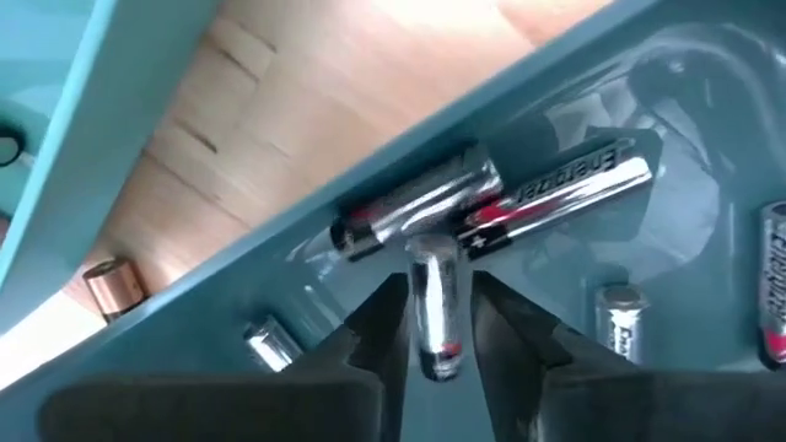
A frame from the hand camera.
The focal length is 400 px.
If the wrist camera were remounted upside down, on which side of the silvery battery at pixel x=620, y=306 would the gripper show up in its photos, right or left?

Right.

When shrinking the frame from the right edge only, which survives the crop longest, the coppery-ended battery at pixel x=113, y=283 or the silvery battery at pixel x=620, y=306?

The coppery-ended battery.

